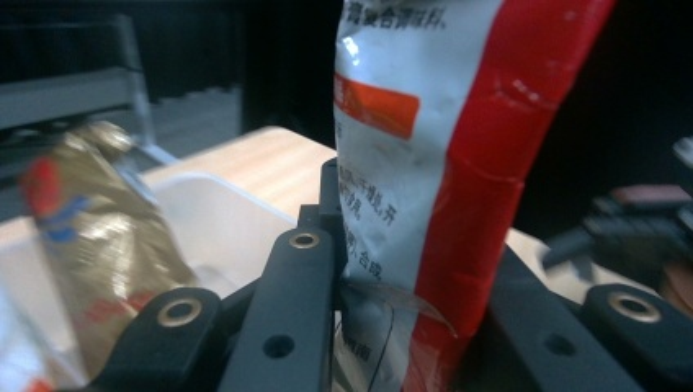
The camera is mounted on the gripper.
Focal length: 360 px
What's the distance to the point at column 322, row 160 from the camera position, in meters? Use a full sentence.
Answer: Seen from the camera, the point at column 322, row 160 lies at a depth of 0.532 m.
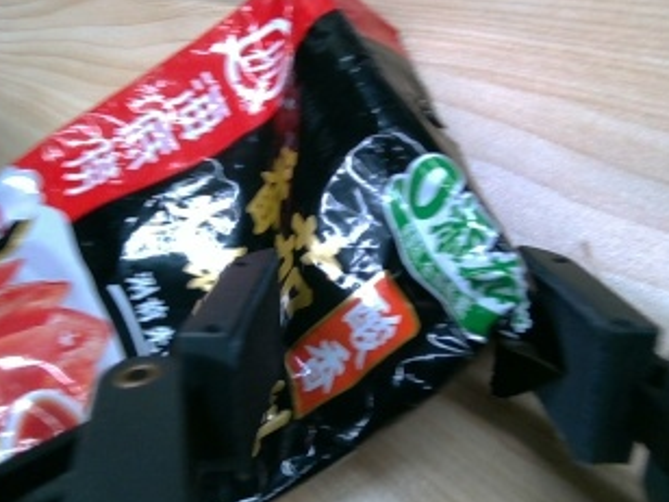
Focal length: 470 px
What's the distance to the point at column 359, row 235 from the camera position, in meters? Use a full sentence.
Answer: Seen from the camera, the point at column 359, row 235 lies at a depth of 0.090 m.
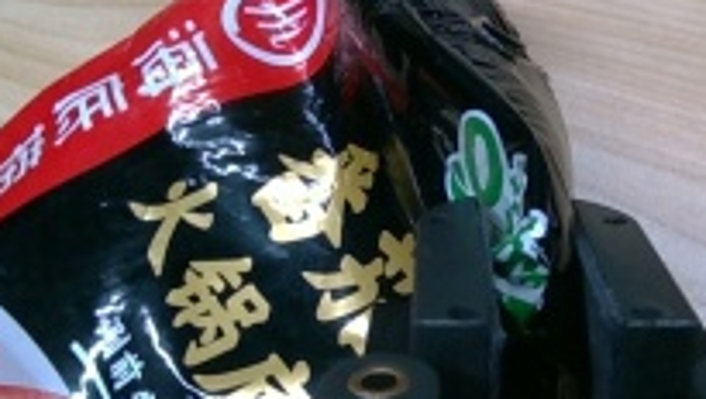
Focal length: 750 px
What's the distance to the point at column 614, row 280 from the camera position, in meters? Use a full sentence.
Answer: Seen from the camera, the point at column 614, row 280 lies at a depth of 0.079 m.
